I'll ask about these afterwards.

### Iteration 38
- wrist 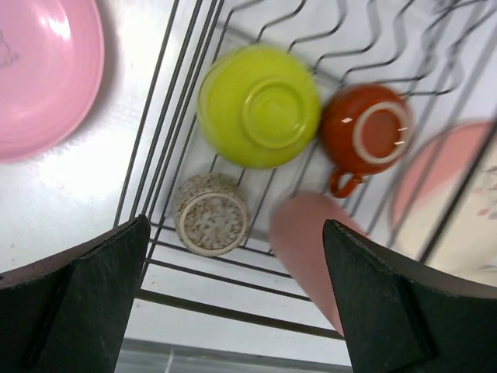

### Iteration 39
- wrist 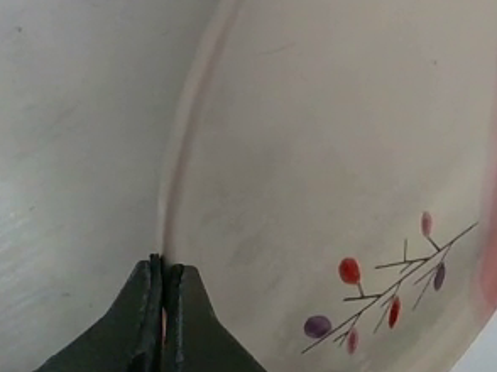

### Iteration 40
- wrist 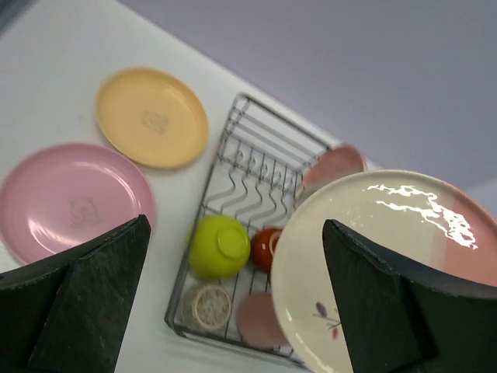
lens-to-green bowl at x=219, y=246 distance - 0.45 m
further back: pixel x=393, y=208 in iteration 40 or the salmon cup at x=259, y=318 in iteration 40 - the salmon cup at x=259, y=318 in iteration 40
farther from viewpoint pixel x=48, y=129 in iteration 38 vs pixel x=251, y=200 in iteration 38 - pixel x=251, y=200 in iteration 38
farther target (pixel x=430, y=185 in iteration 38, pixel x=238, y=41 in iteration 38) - pixel x=430, y=185 in iteration 38
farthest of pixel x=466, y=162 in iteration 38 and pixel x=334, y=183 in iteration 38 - pixel x=466, y=162 in iteration 38
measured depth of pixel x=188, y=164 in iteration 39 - 0.18 m
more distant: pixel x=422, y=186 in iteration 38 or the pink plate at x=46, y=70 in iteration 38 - pixel x=422, y=186 in iteration 38
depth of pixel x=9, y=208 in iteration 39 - 0.21 m
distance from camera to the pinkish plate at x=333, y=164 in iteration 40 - 0.58 m
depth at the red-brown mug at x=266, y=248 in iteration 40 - 0.50 m
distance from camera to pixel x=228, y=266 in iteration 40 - 0.46 m
